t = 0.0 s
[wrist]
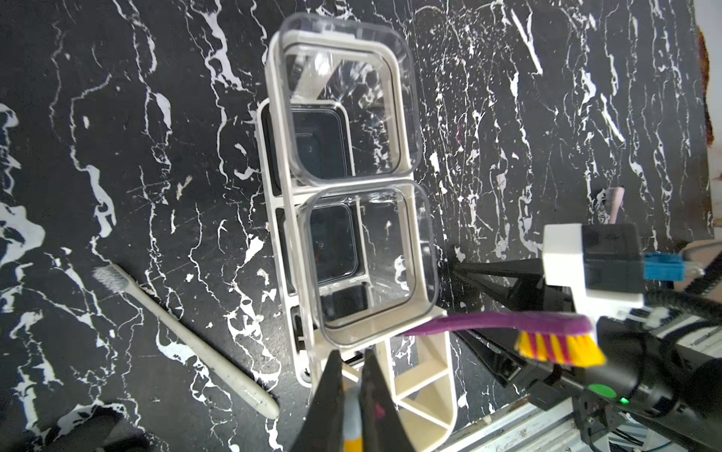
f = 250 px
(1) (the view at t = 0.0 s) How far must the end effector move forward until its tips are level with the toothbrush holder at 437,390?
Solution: 0.031 m.
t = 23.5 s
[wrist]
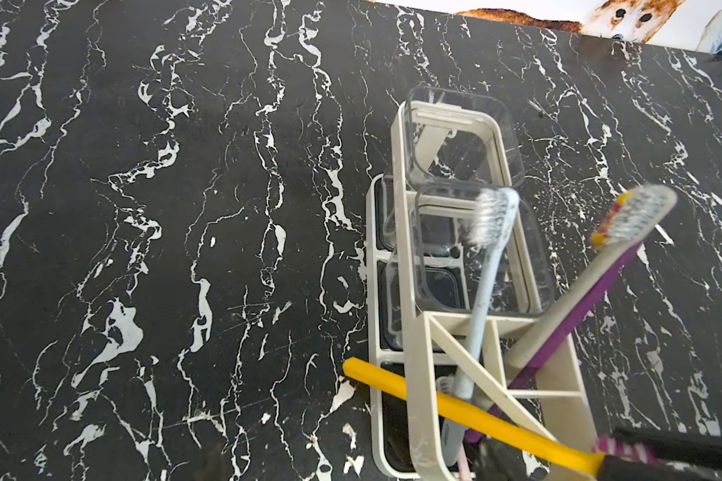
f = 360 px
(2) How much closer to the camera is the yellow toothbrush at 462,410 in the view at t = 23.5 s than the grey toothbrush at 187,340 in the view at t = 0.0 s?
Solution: 0.045 m.
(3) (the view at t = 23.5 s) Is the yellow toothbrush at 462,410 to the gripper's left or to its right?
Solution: Right.
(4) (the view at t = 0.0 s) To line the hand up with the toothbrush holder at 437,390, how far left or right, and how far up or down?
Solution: Right 0.051 m, down 0.067 m.
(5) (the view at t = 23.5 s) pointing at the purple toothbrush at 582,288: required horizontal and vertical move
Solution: Right 0.108 m, up 0.000 m.
